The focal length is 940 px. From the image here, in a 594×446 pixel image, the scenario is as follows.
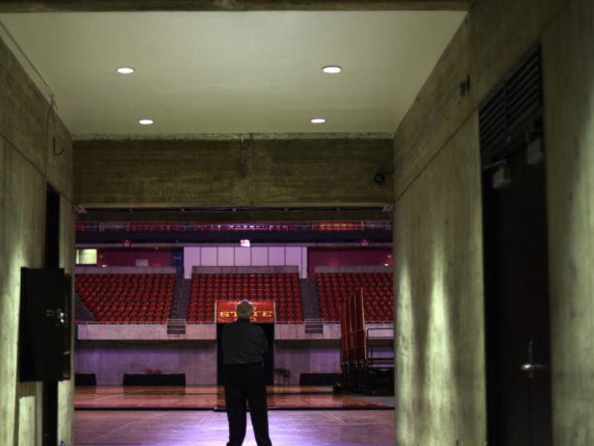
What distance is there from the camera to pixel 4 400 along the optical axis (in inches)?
256

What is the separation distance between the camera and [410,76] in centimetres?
790

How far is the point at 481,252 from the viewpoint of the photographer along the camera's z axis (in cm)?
577

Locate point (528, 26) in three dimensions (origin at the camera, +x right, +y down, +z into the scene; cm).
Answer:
(114, -97, 473)

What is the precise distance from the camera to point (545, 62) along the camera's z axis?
4423 millimetres

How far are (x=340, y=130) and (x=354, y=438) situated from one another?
3636 millimetres

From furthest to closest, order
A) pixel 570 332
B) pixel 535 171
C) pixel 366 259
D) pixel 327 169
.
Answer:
pixel 366 259, pixel 327 169, pixel 535 171, pixel 570 332

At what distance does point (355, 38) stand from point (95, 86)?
242 cm

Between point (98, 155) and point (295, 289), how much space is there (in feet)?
71.5

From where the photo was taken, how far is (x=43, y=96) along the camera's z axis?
802 cm

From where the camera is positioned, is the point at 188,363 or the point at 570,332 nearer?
the point at 570,332

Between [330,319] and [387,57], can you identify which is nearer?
[387,57]

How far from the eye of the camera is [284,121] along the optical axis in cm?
934

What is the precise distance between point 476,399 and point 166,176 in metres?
4.74

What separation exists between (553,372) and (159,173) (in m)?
6.02

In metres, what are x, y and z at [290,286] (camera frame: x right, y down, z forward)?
(-0.23, 2.11, 31.26)

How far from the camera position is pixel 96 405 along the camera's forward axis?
57.1 feet

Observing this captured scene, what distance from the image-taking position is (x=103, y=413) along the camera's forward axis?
15756 millimetres

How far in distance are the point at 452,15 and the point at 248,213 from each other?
892cm

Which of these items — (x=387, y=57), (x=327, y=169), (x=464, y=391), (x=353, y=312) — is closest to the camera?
(x=464, y=391)

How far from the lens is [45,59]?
7.30 metres

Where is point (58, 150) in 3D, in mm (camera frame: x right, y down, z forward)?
(-2246, -680, 8741)

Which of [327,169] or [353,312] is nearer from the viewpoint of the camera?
[327,169]
